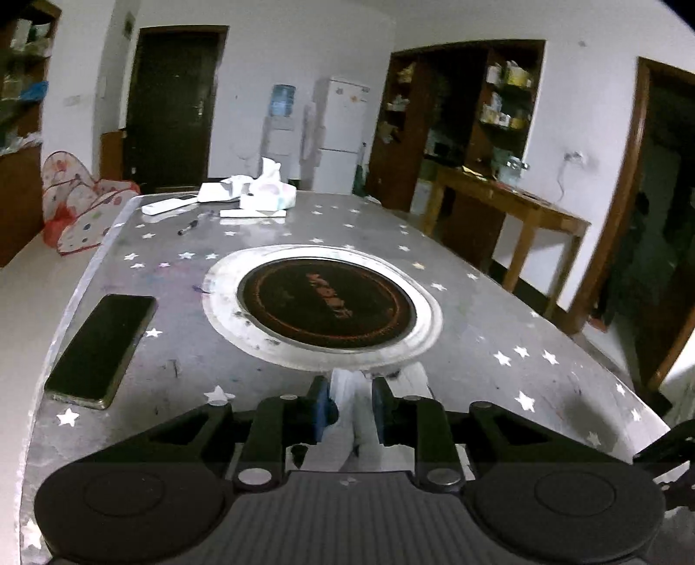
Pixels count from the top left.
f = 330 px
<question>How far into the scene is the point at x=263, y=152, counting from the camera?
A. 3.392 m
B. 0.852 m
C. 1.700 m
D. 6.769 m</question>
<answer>A</answer>
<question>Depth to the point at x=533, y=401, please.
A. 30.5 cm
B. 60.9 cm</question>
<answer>A</answer>
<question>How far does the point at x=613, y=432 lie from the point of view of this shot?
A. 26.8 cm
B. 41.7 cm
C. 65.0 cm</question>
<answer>A</answer>
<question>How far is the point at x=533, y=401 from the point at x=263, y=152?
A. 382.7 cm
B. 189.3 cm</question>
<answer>A</answer>
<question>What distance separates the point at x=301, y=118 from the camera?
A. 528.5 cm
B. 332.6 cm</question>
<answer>B</answer>
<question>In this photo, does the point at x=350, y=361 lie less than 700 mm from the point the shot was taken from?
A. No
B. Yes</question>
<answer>B</answer>
